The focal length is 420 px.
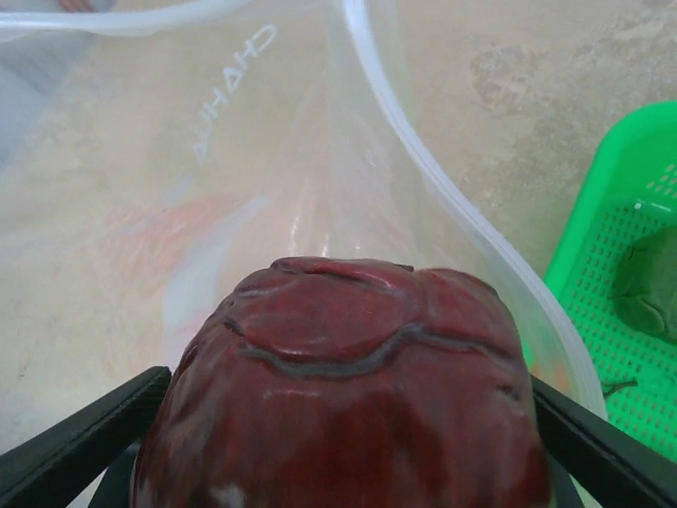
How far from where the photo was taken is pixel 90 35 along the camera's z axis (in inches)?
20.48

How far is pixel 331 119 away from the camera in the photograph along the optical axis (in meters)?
0.448

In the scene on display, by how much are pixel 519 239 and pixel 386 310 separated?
0.352 metres

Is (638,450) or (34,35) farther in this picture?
(34,35)

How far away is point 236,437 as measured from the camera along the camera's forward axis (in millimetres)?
68

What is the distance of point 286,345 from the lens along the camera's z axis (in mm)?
75

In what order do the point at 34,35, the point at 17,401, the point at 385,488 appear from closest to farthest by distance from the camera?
1. the point at 385,488
2. the point at 17,401
3. the point at 34,35

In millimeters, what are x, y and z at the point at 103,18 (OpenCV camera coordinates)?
(-297, -297, 526)

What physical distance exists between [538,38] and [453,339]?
0.482 metres

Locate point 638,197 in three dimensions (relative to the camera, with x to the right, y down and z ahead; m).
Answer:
(0.277, -0.049, 0.378)

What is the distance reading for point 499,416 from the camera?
7.2 centimetres

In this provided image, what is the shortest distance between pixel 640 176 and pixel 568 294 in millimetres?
120

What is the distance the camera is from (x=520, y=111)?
424 millimetres

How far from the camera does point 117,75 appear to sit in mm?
498

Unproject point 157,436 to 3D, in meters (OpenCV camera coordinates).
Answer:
(-0.034, 0.035, 0.079)

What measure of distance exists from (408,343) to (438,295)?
1.3 cm

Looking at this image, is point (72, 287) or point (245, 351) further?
point (72, 287)

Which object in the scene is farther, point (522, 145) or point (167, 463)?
point (522, 145)

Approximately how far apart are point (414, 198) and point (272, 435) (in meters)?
0.367

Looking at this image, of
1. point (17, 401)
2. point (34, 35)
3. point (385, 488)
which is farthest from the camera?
point (34, 35)

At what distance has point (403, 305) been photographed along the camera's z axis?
0.081m

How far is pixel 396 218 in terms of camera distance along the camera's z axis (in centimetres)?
41.0

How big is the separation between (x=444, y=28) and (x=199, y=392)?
495 mm
